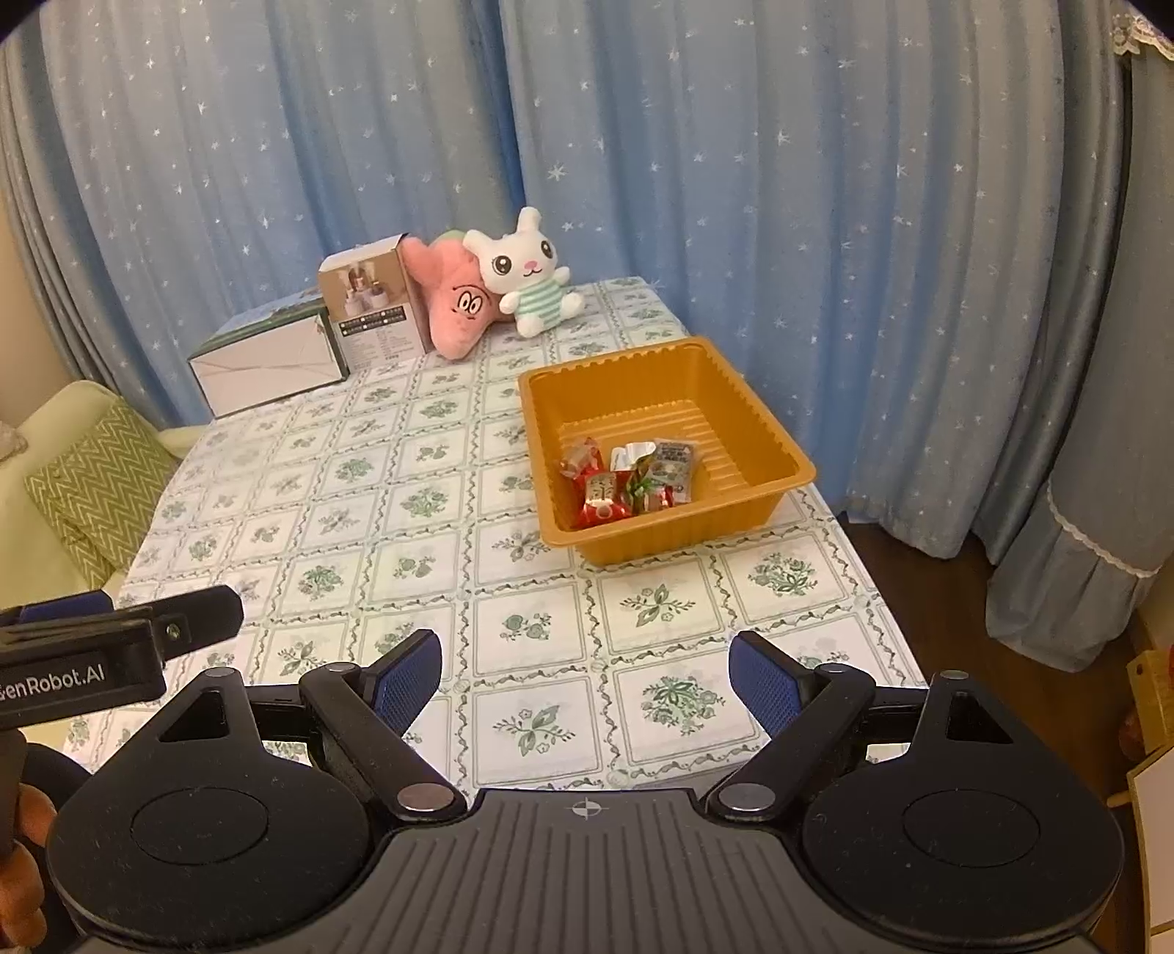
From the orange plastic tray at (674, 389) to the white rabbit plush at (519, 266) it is 12.5 in.
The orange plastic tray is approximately 8.5 in in width.
